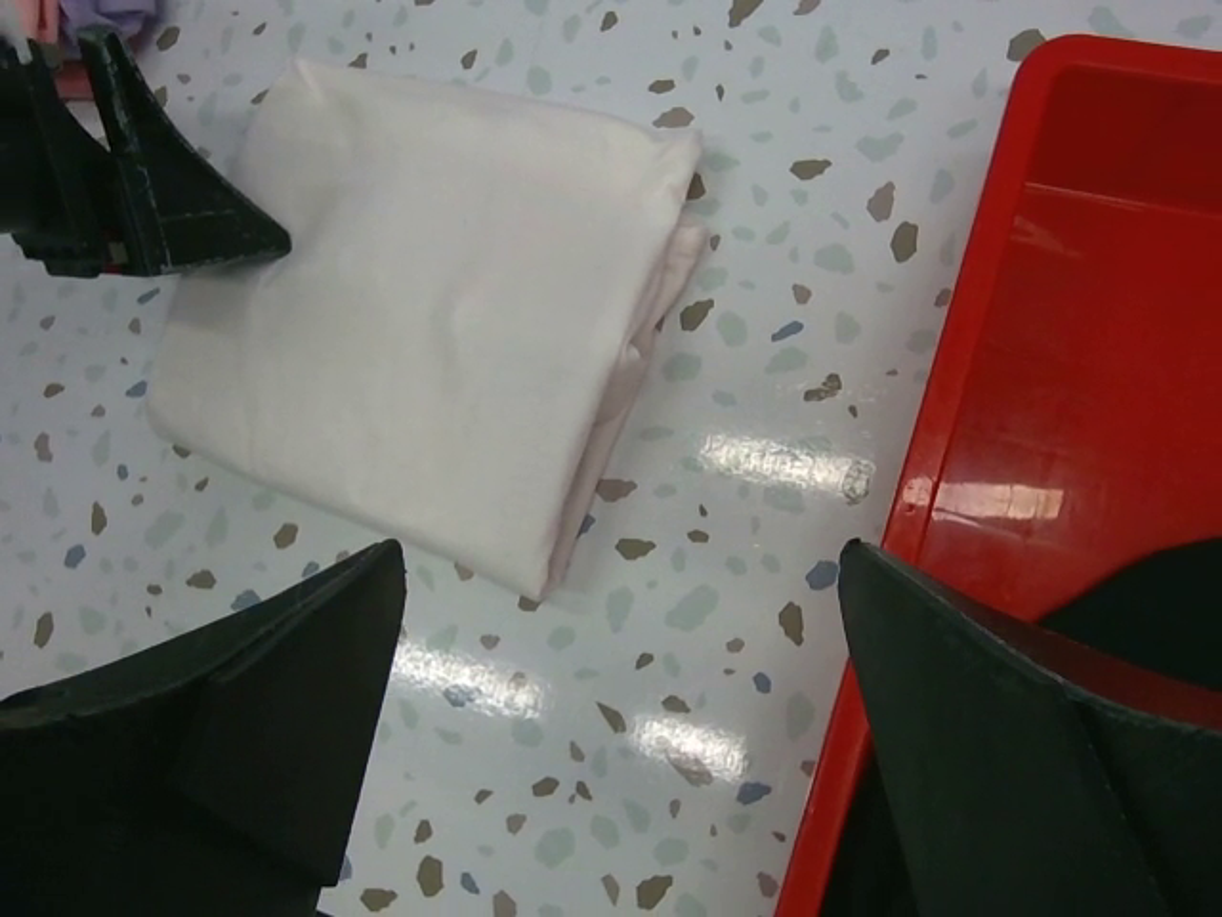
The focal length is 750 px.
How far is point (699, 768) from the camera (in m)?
0.35
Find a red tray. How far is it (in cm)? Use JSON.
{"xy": [1066, 447], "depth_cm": 32.9}
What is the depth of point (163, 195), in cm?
33.8
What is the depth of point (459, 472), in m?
0.37
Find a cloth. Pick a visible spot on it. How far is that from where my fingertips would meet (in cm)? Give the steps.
Where the fingertips would meet: at (619, 560), depth ≈ 14.9 cm
Cloth: at (426, 373), depth ≈ 38.0 cm
Forward = object depth - fingertip depth = 38.0 - 14.9 = 23.1 cm
Right of the fingertips ≈ -9.9 cm
Down from the fingertips ≈ -6.7 cm
Total distance = sqrt(forward^2 + right^2 + down^2) = sqrt(23.1^2 + (-9.9)^2 + (-6.7)^2) = 26.0 cm
